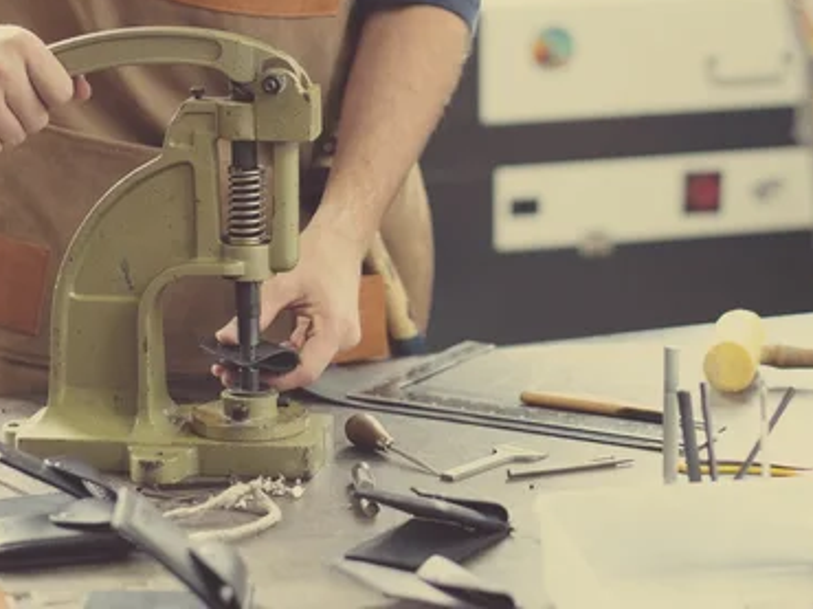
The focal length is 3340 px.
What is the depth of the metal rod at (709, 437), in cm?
193.0
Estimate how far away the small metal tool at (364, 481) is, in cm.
188.6
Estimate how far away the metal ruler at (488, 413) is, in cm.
202.7
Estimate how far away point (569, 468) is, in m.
1.937
